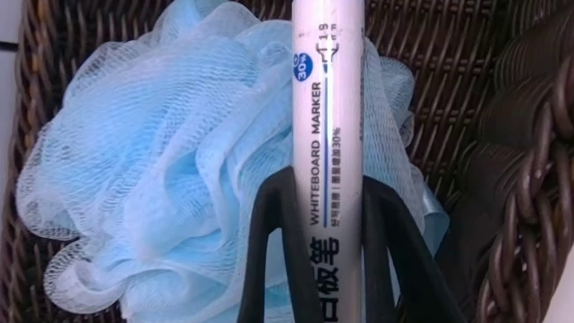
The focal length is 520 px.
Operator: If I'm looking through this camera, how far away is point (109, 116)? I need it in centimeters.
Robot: Looks like 15.8 centimeters.
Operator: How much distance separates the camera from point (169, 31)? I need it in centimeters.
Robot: Looks like 17.4 centimeters.
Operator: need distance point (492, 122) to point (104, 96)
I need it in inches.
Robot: Approximately 5.4 inches.
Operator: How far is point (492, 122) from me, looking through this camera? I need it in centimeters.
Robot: I'd estimate 19.6 centimeters.
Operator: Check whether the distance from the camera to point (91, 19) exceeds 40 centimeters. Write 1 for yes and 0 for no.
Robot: 0
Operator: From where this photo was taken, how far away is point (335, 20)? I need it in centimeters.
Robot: The camera is 12.7 centimeters from point (335, 20).
